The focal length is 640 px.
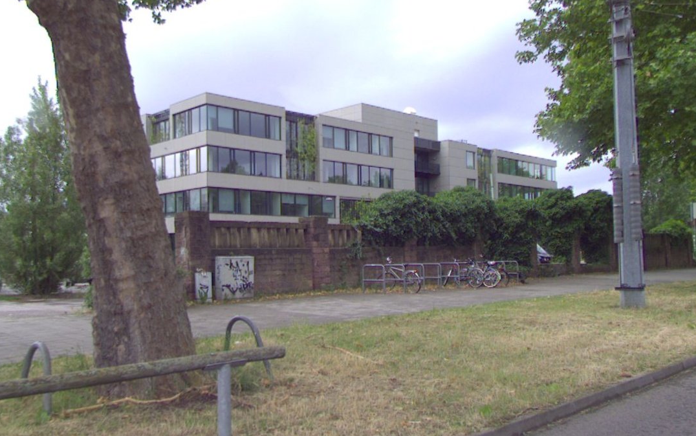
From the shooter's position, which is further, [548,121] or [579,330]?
[548,121]

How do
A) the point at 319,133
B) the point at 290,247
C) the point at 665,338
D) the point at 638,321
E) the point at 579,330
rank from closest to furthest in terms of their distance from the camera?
the point at 665,338 < the point at 579,330 < the point at 638,321 < the point at 290,247 < the point at 319,133

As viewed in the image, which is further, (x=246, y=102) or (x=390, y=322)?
(x=246, y=102)

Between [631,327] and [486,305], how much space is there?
447 centimetres

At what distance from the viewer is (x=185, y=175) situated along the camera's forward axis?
60915 millimetres

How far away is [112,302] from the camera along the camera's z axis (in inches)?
226

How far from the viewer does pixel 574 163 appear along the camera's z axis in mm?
22661

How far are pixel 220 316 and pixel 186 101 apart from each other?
50681 mm

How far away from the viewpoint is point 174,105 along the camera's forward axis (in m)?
62.5

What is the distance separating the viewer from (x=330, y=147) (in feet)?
233

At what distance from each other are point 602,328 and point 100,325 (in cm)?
847

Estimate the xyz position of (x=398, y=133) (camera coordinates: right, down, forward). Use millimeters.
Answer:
(6045, -9992, 80304)

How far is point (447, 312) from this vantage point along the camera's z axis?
14180 mm

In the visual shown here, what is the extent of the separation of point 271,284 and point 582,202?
20968mm

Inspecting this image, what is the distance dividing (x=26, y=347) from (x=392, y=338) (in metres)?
5.57

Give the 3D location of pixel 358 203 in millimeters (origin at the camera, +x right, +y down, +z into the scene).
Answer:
(986, -1658, 73901)

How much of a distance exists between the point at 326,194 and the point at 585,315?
189 ft

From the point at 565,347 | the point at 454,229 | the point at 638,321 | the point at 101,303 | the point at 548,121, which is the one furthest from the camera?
the point at 454,229

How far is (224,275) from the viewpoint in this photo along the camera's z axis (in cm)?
1718

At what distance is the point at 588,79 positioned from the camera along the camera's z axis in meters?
19.6

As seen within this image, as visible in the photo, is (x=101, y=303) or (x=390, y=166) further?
(x=390, y=166)

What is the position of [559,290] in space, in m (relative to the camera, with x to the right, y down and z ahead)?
(6.76, 2.25, 21.50)

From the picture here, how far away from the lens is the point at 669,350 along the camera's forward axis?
29.1 feet
